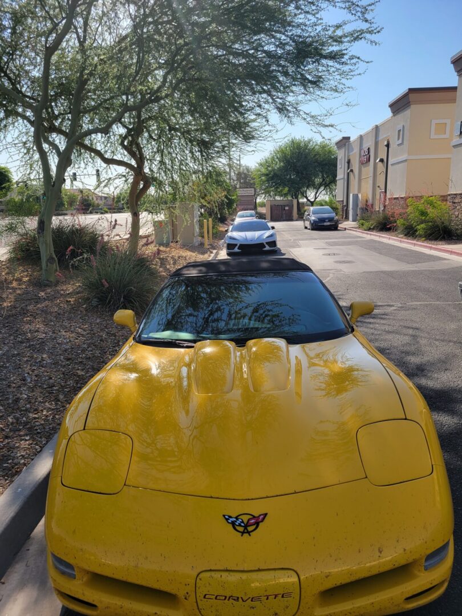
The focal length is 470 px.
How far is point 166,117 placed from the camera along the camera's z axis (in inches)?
437

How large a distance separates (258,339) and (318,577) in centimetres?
154

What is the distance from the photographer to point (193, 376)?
258 cm

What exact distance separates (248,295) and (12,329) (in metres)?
3.91

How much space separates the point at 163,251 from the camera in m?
14.1

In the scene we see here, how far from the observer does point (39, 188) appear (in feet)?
39.8

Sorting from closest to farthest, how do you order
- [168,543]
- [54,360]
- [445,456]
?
[168,543], [445,456], [54,360]

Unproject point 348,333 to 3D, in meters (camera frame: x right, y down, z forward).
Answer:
(0.81, 0.17, 3.21)

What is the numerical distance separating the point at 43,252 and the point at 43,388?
5.44 meters

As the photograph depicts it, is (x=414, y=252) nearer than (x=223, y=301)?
No

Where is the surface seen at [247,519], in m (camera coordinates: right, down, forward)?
(0.06, 0.81, 1.80)

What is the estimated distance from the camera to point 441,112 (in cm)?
2597

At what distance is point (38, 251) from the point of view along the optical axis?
450 inches

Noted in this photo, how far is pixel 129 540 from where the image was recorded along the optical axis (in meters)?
1.82

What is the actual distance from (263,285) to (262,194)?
201 ft

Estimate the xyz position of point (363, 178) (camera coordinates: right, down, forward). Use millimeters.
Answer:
(10520, -10293, 37469)

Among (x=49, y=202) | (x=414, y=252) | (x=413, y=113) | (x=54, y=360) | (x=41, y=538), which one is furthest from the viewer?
(x=413, y=113)

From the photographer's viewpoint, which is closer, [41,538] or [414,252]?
[41,538]

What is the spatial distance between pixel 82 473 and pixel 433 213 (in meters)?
19.4

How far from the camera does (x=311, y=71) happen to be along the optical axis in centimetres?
882

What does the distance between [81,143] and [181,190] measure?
289cm

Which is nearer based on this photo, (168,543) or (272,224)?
(168,543)

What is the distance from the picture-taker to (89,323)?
22.0 feet
